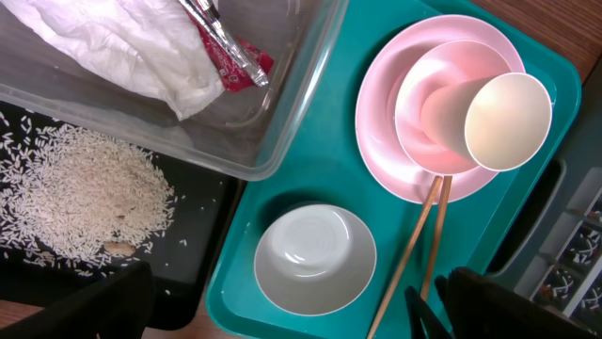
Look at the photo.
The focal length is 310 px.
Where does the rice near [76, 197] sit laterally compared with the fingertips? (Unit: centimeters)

21.8 cm left

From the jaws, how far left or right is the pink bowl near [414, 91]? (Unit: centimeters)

11.4 cm right

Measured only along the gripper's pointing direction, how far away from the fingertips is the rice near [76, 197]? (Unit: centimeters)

17.9 cm

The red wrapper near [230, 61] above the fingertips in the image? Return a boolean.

true

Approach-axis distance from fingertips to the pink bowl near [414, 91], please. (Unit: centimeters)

24.3 cm

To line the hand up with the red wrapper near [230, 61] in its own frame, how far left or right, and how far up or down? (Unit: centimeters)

6.1 cm left / 4.1 cm up

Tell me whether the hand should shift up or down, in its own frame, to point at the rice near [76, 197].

down

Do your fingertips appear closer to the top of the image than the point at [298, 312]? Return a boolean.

true

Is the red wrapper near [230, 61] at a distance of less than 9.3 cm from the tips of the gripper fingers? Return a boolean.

false

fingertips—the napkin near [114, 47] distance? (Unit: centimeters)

24.0 cm

